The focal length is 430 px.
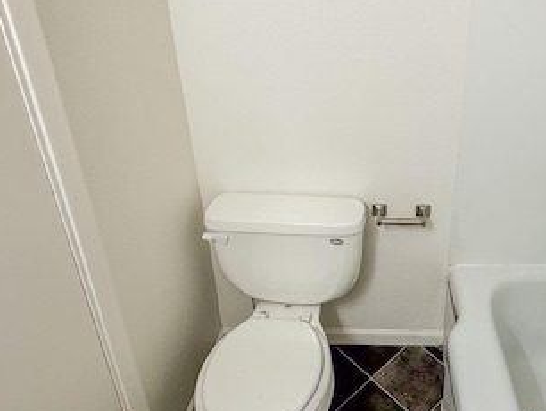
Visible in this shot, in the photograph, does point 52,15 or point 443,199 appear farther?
point 443,199

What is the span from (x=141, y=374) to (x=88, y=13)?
90 cm

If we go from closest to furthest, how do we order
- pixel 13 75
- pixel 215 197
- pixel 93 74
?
pixel 13 75
pixel 93 74
pixel 215 197

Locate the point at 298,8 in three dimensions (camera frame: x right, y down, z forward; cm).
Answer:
(8, -56, 114)

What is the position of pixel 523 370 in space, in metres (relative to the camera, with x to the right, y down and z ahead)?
(0.87, 0.56, 1.42)

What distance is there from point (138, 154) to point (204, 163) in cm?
34

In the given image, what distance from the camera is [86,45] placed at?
96cm

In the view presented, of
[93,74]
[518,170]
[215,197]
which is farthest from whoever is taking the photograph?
[215,197]

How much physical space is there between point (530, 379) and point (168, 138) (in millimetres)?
1407

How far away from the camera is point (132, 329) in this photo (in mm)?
1234

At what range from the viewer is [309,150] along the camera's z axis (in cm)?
138

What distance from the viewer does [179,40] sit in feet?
4.19

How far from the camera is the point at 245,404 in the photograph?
1229 mm

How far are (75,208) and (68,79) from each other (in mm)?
253

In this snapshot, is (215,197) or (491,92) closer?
(491,92)

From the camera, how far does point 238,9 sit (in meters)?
1.19

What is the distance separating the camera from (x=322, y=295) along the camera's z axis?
4.75 feet

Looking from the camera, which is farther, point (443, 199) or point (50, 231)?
point (443, 199)

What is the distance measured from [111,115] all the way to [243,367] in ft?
2.49

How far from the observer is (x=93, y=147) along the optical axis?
3.31 feet

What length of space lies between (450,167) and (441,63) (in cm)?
34

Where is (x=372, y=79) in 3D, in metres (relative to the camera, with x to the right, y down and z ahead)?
(0.30, -0.38, 1.20)

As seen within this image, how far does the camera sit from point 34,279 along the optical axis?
92 centimetres
